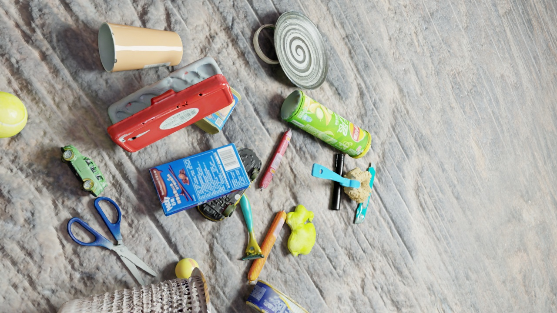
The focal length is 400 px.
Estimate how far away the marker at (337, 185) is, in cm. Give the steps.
Edges: (340, 153), (335, 210)
True size across the view ~ 13.2 cm
Apparent size = sqrt((340 - 335)**2 + (210 - 153)**2) = 57 px
Depth = focal length * true size / apparent size = 400 * 13.2 / 57 = 92.6 cm
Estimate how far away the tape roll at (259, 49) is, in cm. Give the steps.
Edges: (264, 24), (269, 64)
True size across the view ~ 8.7 cm
Apparent size = sqrt((269 - 264)**2 + (64 - 24)**2) = 40 px
Depth = focal length * true size / apparent size = 400 * 8.7 / 40 = 87.0 cm
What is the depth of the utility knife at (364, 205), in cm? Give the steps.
Edges: (374, 164), (357, 223)
True size across the view ~ 14.8 cm
Apparent size = sqrt((374 - 357)**2 + (223 - 164)**2) = 61 px
Depth = focal length * true size / apparent size = 400 * 14.8 / 61 = 97.0 cm
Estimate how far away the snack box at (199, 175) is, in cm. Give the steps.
Edges: (156, 192), (242, 162)
True size across the view ~ 15.9 cm
Apparent size = sqrt((242 - 156)**2 + (192 - 162)**2) = 91 px
Depth = focal length * true size / apparent size = 400 * 15.9 / 91 = 69.9 cm
